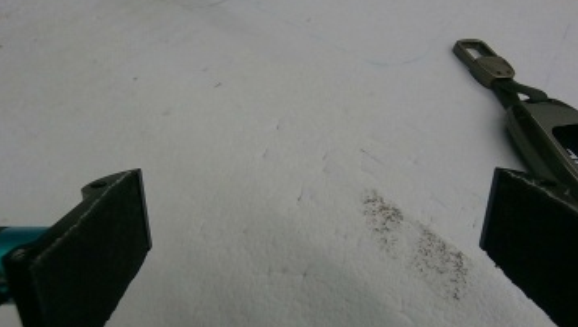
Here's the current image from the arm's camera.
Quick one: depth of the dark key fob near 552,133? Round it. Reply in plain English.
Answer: It's about 17 cm away.
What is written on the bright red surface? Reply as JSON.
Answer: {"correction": "The surface is white or pale grey, not bright red, and no writing is readable on it."}
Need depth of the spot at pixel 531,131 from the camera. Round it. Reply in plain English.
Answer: 17 cm, roughly.
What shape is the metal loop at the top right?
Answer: Roughly rectangular, with an opening
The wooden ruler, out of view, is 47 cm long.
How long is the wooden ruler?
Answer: 47 cm
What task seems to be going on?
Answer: The open gripper seems to be approaching a dark object, perhaps to pick it up.
